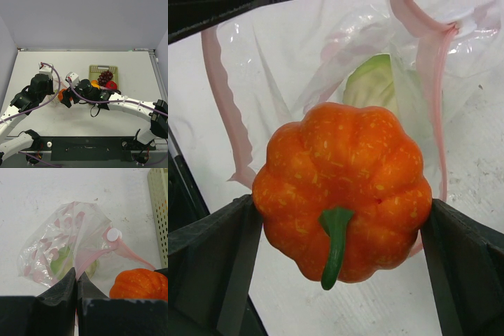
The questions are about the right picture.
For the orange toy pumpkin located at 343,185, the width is 7.0cm.
